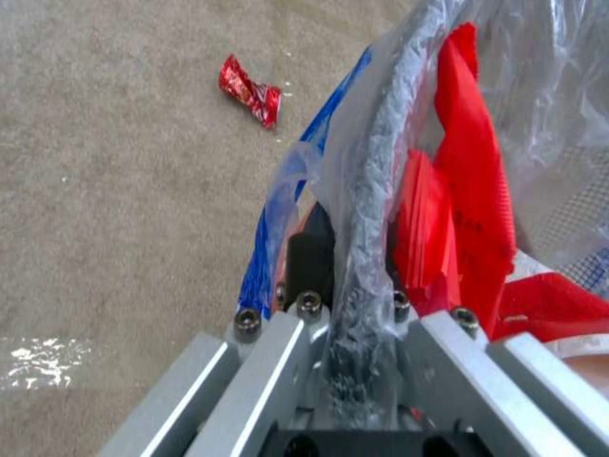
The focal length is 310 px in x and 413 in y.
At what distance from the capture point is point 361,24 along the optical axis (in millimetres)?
815

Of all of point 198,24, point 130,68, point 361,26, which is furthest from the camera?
point 361,26

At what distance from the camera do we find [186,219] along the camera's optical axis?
472 millimetres

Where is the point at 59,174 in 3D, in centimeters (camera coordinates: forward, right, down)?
(42.7, -34.1, -5.6)

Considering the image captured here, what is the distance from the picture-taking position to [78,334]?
0.376 m

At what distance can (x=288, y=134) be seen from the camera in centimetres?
60.1

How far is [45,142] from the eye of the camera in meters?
0.434

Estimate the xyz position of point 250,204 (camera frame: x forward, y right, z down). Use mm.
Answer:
(522, -91, -30)

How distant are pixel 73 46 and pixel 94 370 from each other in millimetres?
390

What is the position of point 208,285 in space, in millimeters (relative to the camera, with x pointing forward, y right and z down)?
(451, -140, 63)

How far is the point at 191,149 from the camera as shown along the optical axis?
1.686 feet

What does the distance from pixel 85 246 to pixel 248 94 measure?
310mm

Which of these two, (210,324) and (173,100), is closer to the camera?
(210,324)

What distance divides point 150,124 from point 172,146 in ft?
0.149

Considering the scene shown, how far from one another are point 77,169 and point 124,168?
0.059 metres

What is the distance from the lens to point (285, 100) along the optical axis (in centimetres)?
62.6

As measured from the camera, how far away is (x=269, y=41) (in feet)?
2.185

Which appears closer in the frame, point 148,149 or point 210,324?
point 210,324

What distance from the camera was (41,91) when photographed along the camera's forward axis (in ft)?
1.495

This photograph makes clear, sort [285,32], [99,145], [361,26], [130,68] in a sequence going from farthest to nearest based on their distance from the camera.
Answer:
[361,26] → [285,32] → [130,68] → [99,145]

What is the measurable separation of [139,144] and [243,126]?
0.175m

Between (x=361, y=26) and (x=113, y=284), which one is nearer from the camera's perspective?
(x=113, y=284)

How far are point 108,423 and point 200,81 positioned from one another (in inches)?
16.81
